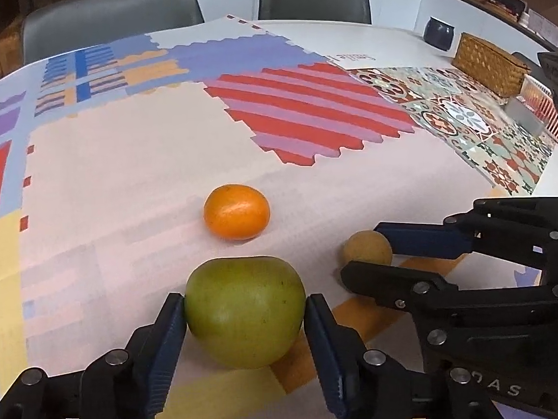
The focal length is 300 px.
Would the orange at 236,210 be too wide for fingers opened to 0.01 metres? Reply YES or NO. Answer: YES
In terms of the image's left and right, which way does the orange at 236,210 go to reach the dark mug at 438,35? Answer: right
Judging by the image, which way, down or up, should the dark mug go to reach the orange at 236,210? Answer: down
